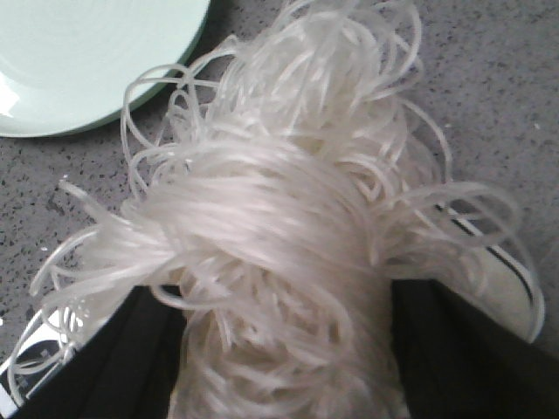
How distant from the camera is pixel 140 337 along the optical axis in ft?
0.26

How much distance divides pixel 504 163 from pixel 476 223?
33mm

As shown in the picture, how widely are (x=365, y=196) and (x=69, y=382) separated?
0.246 ft

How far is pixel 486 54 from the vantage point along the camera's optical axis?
0.22m

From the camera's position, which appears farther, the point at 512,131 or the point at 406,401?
the point at 512,131

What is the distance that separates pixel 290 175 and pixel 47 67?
19.1cm

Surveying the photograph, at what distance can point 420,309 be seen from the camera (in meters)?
0.09

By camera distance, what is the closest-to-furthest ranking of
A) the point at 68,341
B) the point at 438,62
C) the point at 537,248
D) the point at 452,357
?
the point at 452,357 < the point at 68,341 < the point at 537,248 < the point at 438,62

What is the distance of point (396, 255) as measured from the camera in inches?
4.39

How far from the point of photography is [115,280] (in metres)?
0.12

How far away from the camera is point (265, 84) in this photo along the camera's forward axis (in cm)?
12.0

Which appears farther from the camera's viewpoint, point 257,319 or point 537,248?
point 537,248

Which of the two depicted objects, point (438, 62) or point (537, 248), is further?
point (438, 62)

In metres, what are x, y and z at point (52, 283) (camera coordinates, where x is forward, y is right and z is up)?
(0.210, -0.109, -0.041)

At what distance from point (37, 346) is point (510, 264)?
8.07 inches

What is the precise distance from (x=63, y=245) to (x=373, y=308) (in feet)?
0.56

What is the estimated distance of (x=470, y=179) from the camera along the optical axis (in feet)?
0.68

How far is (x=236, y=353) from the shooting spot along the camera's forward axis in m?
0.09

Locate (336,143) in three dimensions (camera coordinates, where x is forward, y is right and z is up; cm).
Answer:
(11.5, 1.6, 1.5)

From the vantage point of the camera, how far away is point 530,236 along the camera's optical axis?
0.20 m

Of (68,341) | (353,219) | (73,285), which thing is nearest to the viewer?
(353,219)

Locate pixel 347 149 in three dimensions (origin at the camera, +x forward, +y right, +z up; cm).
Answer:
(11.5, 1.9, 1.3)

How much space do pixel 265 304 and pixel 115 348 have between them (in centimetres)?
3.1
